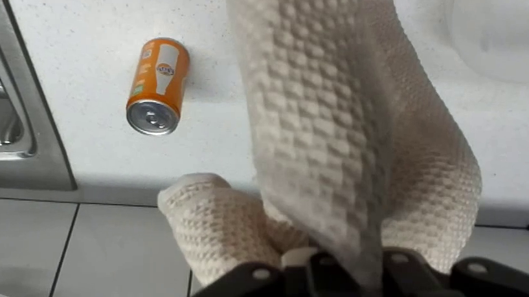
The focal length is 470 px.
- Say the depth of the orange can. Answer in meters. Answer in JSON.
- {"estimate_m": 0.487}
- What would you say the width of the orange can is? Answer in meters. Answer in JSON.
- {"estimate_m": 0.053}
